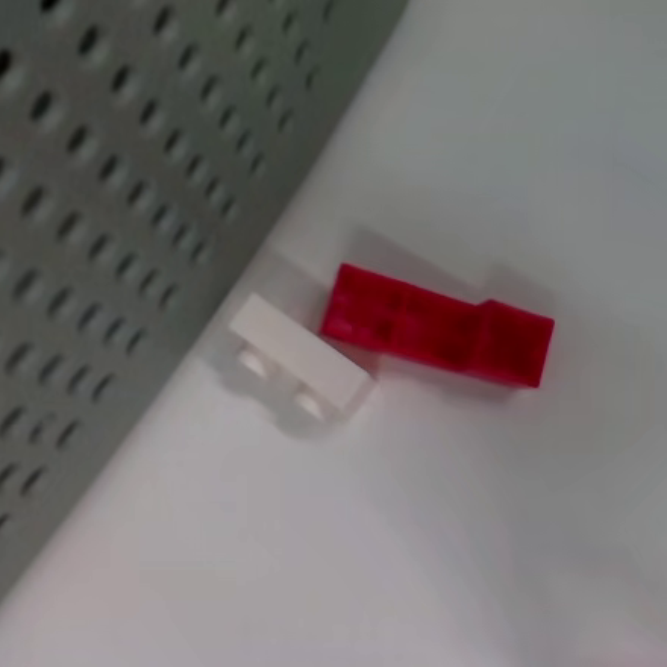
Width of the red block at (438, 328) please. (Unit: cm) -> Approx. 1.6 cm
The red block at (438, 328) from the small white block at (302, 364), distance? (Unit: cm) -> Approx. 3.0 cm
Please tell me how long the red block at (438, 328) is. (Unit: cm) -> Approx. 4.7 cm
